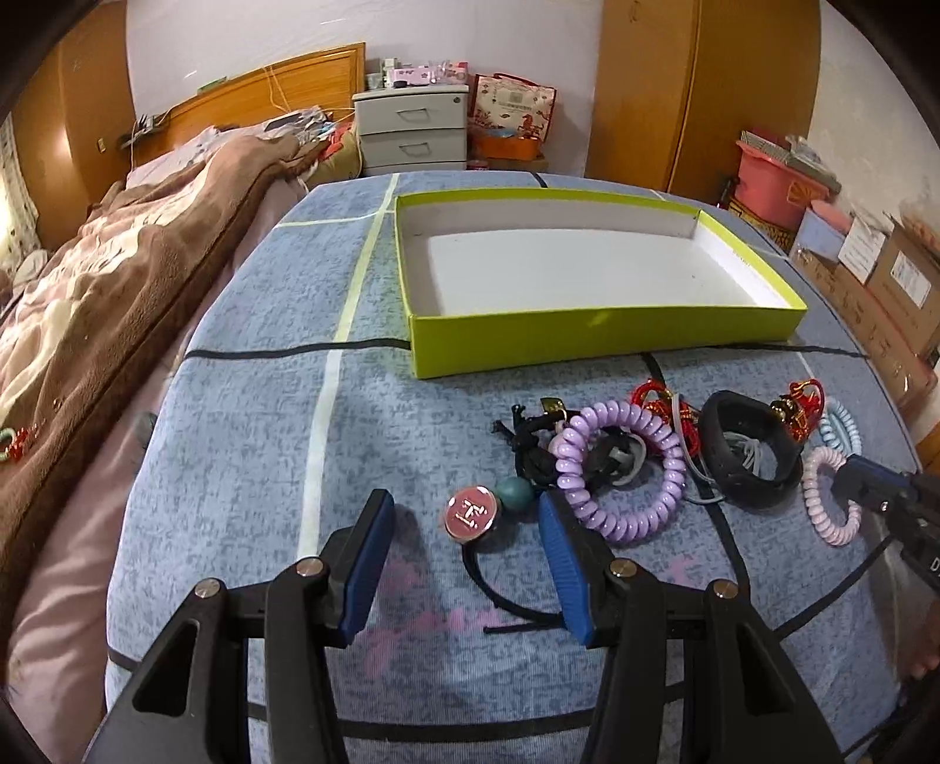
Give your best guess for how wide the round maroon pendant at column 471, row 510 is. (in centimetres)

2.0 centimeters.

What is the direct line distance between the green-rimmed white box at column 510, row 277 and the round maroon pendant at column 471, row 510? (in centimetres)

14.5 centimeters.

